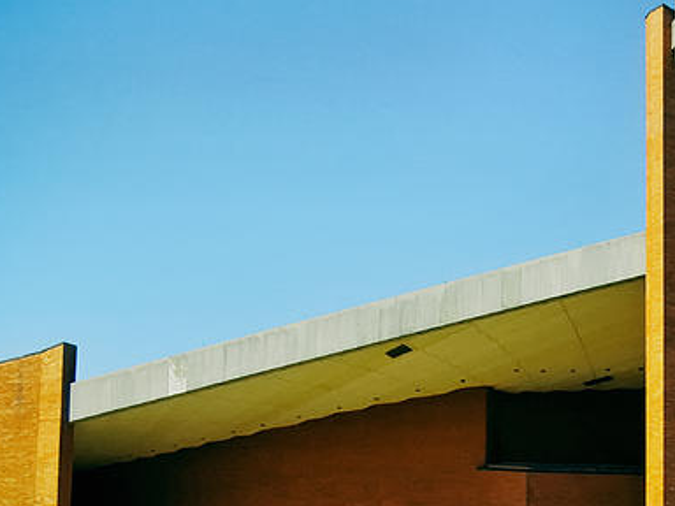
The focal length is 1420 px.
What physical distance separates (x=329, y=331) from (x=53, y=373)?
7.41 m

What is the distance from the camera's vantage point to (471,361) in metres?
35.5

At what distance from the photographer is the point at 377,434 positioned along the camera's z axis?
39.9 m

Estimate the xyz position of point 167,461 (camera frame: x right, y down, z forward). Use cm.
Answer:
(-490, 604, 4145)

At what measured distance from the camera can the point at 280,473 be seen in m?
40.5

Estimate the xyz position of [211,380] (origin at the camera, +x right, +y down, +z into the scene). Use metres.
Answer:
(-2.89, 2.95, 33.00)

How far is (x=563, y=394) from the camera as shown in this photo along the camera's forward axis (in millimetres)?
39823

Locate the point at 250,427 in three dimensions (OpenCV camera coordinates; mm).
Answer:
(-2411, 4872, 39731)

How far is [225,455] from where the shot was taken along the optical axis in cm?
4091

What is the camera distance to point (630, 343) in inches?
1356

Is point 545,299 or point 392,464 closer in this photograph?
point 545,299

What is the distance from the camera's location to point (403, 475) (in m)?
39.6

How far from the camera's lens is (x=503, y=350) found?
3447cm

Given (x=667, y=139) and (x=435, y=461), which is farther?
(x=435, y=461)

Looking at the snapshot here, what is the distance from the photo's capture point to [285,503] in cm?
4032

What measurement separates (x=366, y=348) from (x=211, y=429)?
8284 mm

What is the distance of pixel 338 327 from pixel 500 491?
898 cm

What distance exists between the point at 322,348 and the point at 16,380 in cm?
848

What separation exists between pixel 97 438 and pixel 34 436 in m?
2.21

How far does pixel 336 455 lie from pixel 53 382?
897 cm

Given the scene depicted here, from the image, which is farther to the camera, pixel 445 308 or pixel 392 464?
pixel 392 464
